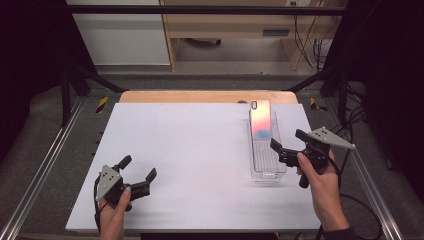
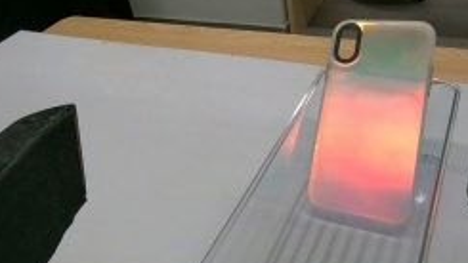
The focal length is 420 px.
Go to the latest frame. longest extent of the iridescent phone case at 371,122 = 148 millimeters.
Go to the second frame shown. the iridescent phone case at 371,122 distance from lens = 293 millimeters.
